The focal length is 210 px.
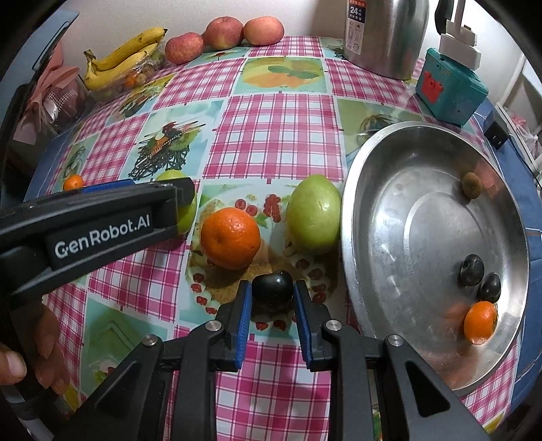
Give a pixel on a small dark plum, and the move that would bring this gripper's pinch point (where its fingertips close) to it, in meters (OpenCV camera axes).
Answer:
(273, 290), offset (0.001, -0.002, -0.009)

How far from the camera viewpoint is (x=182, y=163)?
18.4 centimetres

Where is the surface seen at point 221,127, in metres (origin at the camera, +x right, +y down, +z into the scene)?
(-0.051, -0.110, 0.193)

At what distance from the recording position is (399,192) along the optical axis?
0.492 feet

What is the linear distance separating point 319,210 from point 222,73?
0.881 ft

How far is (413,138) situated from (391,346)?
0.566 ft

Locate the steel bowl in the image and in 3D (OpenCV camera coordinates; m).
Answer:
(359, 270), at (0.051, 0.022, 0.111)

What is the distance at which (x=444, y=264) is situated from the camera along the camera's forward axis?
0.13 metres

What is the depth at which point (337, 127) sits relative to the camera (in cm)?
17.8

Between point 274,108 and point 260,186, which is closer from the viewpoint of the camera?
point 260,186

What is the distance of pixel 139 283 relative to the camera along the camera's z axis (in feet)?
0.49

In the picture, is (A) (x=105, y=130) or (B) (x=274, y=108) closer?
(B) (x=274, y=108)

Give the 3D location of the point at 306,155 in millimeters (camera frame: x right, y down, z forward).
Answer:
(31, -68, 171)

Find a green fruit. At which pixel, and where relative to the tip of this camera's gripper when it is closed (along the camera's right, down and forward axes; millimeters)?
(312, 213), offset (23, -48, -13)

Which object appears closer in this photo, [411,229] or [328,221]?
[328,221]

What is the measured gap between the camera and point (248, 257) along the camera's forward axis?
0.423 ft

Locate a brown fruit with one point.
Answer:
(471, 185)

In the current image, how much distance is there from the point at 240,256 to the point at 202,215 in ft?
0.20

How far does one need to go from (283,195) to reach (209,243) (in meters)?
0.07

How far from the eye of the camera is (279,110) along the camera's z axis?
0.19 metres

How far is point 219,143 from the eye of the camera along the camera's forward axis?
7.32 inches
